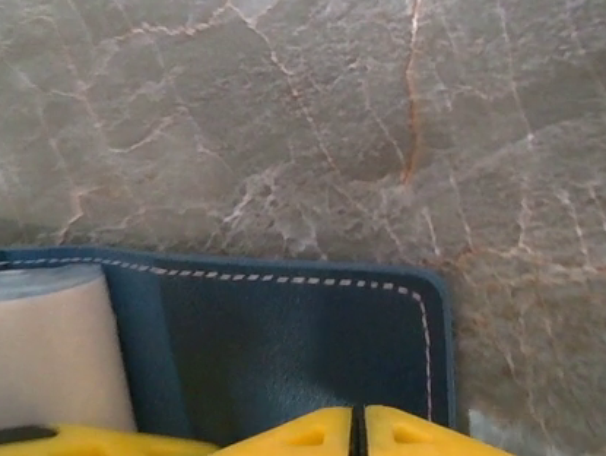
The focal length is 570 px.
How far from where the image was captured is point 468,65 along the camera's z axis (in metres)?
0.083

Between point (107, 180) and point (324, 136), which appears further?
point (107, 180)

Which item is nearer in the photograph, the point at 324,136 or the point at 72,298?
the point at 324,136

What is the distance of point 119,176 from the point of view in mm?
123

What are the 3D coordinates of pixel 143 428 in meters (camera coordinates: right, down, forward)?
(-0.037, 0.047, 0.140)

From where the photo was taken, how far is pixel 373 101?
9.1 cm

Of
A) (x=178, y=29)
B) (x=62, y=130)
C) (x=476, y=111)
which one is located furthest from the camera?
(x=62, y=130)

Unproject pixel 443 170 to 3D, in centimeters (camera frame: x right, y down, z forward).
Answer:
(2.2, -0.9, 8.9)

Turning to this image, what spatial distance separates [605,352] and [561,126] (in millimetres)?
36

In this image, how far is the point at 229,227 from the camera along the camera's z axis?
0.368 feet

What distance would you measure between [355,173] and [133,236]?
54 millimetres

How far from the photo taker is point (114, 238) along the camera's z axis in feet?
0.421

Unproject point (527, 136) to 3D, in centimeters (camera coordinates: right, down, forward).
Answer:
(3.3, -1.3, 8.1)

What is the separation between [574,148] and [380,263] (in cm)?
3.7

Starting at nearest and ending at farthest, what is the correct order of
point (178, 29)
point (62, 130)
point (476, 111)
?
point (476, 111) → point (178, 29) → point (62, 130)

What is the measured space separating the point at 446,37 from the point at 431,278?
0.038m

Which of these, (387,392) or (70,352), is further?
(70,352)

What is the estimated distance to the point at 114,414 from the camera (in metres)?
0.132

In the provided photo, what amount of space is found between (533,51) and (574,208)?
2.4 centimetres

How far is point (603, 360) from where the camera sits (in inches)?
3.32

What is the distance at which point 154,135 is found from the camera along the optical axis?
0.378ft

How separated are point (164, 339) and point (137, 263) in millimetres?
17

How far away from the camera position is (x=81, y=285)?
0.125 metres
